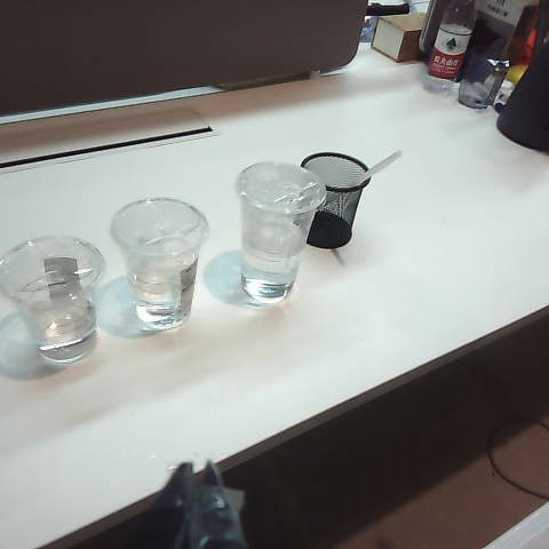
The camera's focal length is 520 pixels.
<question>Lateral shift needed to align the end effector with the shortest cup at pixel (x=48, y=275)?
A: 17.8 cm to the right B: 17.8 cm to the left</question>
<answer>B</answer>
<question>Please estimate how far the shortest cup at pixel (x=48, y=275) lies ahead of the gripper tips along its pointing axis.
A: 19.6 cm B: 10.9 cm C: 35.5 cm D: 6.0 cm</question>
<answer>C</answer>
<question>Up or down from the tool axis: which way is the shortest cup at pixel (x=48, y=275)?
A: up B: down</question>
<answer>B</answer>
